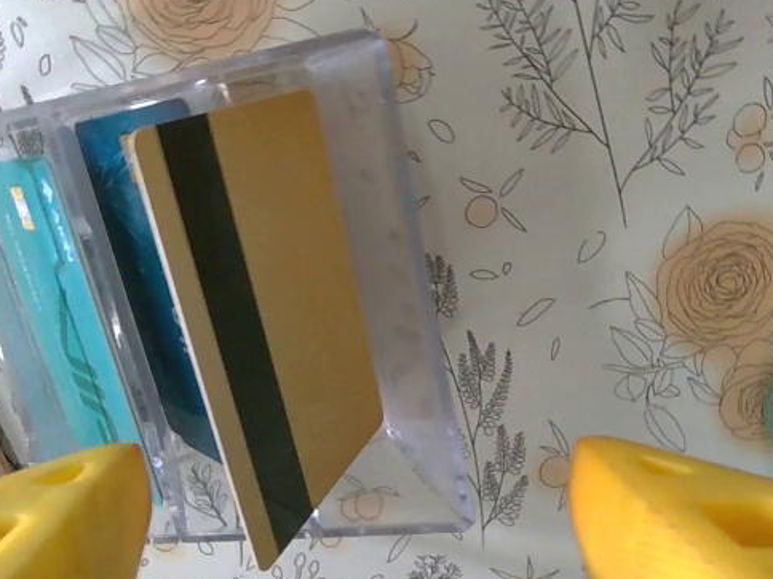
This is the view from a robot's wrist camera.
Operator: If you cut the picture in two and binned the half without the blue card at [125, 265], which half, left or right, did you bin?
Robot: right
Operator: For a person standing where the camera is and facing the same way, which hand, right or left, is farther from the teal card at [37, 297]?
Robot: right
